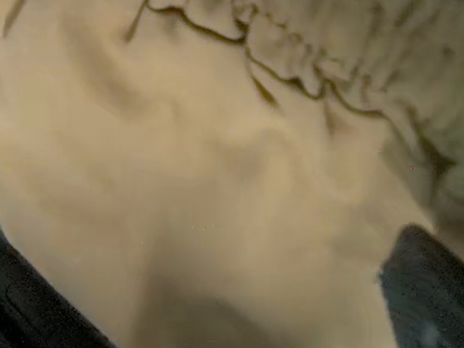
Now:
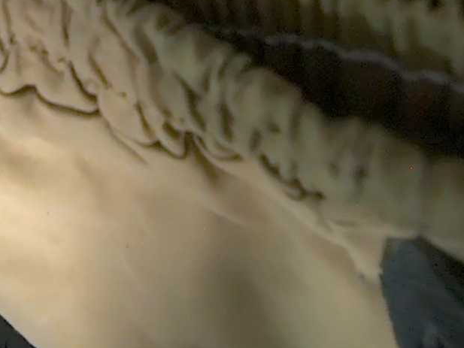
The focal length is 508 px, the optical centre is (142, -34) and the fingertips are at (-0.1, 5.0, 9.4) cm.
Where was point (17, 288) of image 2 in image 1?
[57, 226]
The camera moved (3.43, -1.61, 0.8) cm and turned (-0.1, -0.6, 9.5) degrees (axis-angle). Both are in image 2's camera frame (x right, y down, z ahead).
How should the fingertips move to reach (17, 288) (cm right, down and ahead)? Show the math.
In image 1: (57, 226)
Lens distortion: small
With the camera's turn undone = (57, 226) rotated by (0.1, 0.6, -9.5) degrees = (106, 235)
Shift in x = 106 - 17 = 89 px
Pixels from centre = 106 - 142 = -36 px
Depth = (focal length * move right - pixels from centre * move ahead) / shift = (508 * 3.43 - (-36) * 0.8) / 89 = (1742.44 - (-28.8)) / 89 = 1771.24 / 89 = 19.9 cm
Right of the camera ≈ -4.9 cm
Down from the camera ≈ 11.9 cm
From the fingertips = (right, down, depth) - fingertips = (-4.9, 11.9, 19.9) - (-0.1, 5.0, 9.4) = (-4.8, 6.9, 10.5) cm
Between the fingers? no
